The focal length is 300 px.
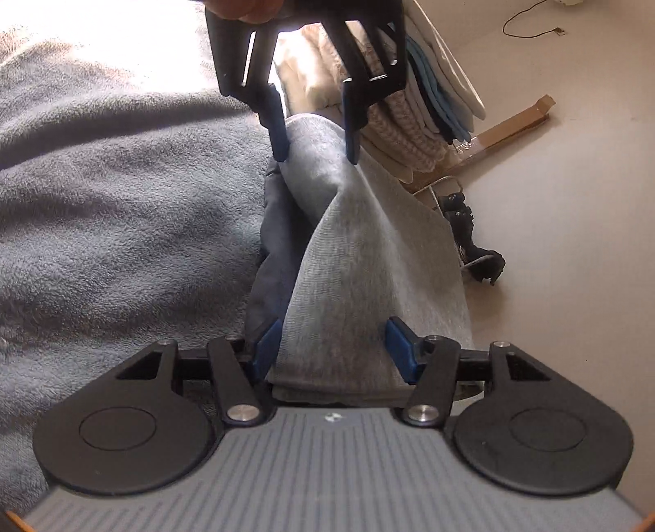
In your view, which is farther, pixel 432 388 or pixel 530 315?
pixel 530 315

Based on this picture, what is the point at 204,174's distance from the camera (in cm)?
18.9

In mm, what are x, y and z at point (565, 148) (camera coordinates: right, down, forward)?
(1183, -541, 1165)

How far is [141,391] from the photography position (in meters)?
0.055

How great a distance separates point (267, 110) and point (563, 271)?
4.608 ft

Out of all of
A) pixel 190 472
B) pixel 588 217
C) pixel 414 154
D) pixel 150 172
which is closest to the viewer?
pixel 190 472

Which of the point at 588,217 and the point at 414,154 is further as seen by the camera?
the point at 588,217

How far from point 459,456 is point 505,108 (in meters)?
1.884

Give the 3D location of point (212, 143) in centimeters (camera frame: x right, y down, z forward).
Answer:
(-9.2, -8.5, 20.9)

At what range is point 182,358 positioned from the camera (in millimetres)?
79

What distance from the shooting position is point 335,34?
5.27 inches

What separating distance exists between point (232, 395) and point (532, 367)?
0.079m

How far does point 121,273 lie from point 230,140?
0.491ft

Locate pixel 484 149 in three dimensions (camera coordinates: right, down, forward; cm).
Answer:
(79.3, -55.4, 141.0)

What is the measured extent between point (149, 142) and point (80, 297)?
0.365 ft

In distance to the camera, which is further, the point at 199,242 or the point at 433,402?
the point at 199,242

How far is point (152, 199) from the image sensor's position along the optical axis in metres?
0.149

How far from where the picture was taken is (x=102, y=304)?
10.4cm

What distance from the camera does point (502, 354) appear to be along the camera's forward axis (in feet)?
0.250

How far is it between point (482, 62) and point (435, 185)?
103.5 cm

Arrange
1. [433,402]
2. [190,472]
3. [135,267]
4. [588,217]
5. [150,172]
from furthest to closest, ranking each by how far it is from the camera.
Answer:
[588,217] → [150,172] → [135,267] → [433,402] → [190,472]

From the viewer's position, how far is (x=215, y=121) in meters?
0.223

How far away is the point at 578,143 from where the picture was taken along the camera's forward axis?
1.123 meters
